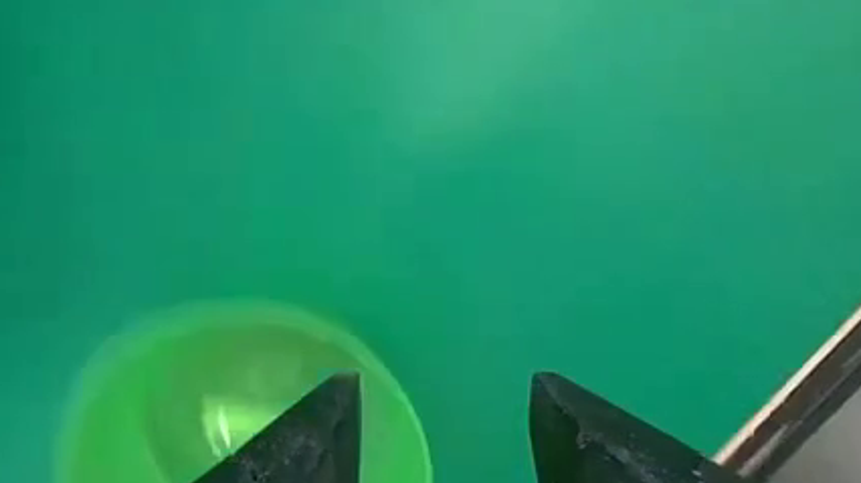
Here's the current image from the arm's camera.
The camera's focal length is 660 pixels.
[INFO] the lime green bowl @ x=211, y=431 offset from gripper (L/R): left: 0.080 meters
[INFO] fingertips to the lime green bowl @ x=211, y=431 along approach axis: 0.127 meters
